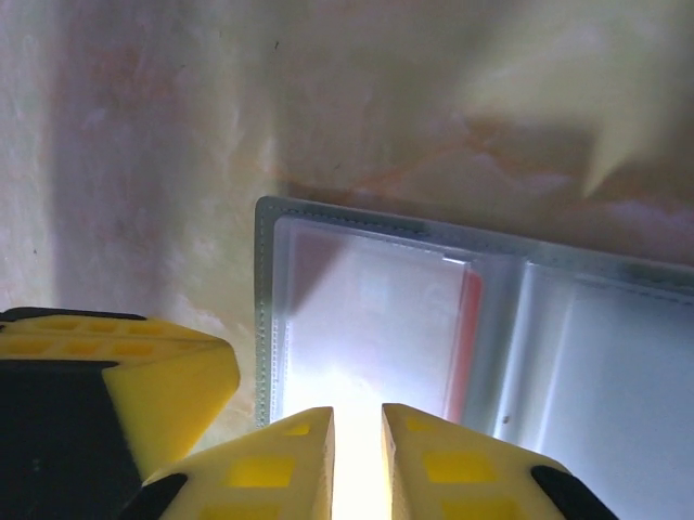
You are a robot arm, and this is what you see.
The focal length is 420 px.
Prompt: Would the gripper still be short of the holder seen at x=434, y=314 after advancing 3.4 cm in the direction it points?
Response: No.

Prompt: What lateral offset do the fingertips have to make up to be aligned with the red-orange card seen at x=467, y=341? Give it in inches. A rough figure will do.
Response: Something like 1 in right.

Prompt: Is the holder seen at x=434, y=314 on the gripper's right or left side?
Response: I'd say right.

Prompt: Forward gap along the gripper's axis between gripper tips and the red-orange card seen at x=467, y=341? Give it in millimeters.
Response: 10 mm from the fingertips.

